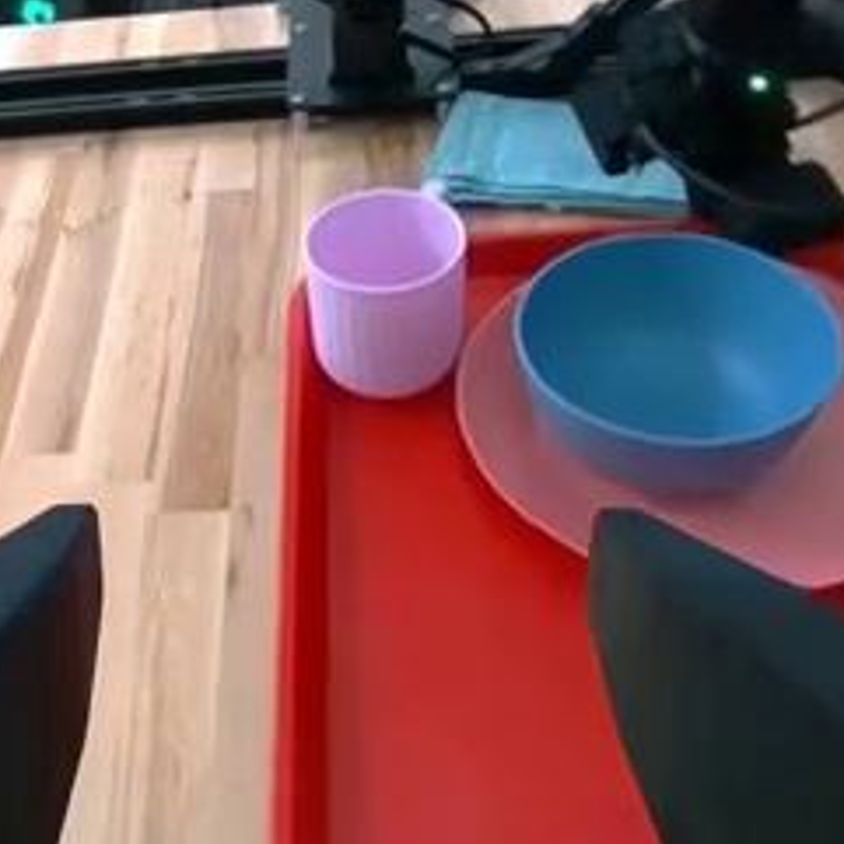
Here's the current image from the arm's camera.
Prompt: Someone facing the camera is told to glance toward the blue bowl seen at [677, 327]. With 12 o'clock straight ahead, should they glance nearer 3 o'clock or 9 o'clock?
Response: 9 o'clock

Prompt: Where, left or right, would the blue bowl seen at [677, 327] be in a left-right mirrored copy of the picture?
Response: Left

